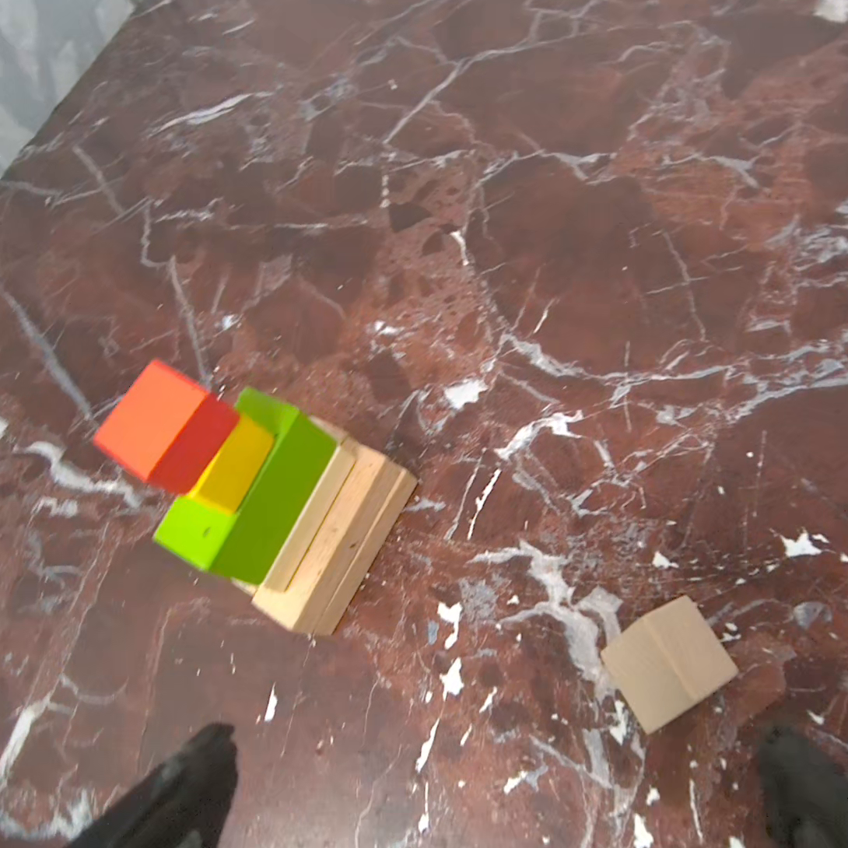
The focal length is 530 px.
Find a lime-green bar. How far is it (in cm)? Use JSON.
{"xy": [264, 496], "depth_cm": 18.9}
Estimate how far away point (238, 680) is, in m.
0.24
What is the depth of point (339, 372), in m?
0.29
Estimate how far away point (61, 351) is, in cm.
36.9
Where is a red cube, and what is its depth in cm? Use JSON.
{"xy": [159, 432], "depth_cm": 15.7}
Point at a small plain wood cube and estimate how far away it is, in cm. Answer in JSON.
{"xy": [669, 663], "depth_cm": 17.6}
